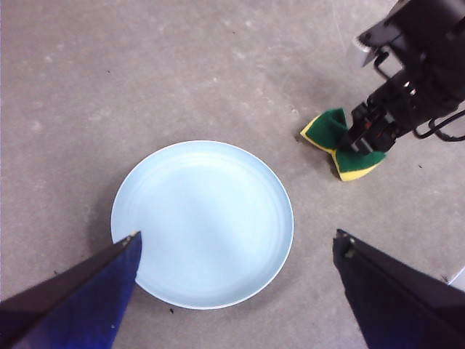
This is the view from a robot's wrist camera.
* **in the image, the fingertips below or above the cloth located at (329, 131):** Below.
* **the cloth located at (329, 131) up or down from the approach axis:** Down.
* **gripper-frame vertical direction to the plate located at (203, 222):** Down.
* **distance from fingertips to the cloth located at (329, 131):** 0.359m.
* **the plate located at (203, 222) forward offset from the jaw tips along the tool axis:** 0.230m.
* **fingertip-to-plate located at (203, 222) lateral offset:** Left: 0.041m.
